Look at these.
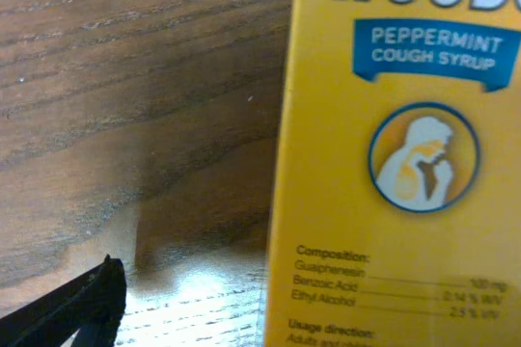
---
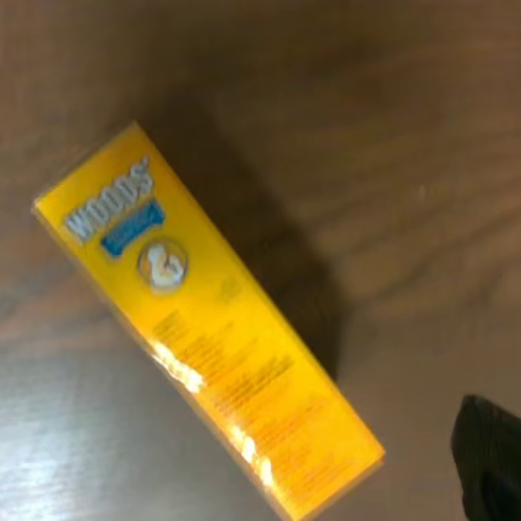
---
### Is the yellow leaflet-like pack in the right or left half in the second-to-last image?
Right

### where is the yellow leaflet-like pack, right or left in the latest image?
Left

